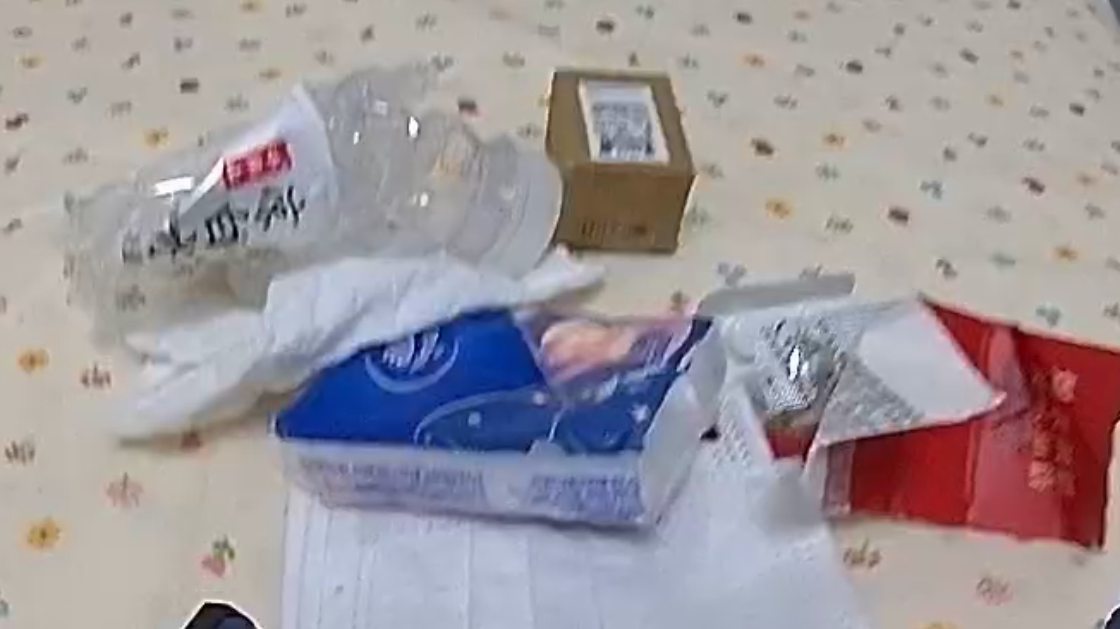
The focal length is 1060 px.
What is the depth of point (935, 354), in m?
0.183
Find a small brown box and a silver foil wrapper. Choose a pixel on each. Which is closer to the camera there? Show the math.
Small brown box: at (620, 164), depth ≈ 24.7 cm
Silver foil wrapper: at (835, 370), depth ≈ 18.5 cm
Depths: 18.5 < 24.7
Answer: silver foil wrapper
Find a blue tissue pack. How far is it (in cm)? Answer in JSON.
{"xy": [509, 421], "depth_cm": 17.6}
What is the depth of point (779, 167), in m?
0.307
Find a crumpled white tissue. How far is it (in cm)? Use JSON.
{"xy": [268, 353], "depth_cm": 18.5}
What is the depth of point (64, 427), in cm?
19.6
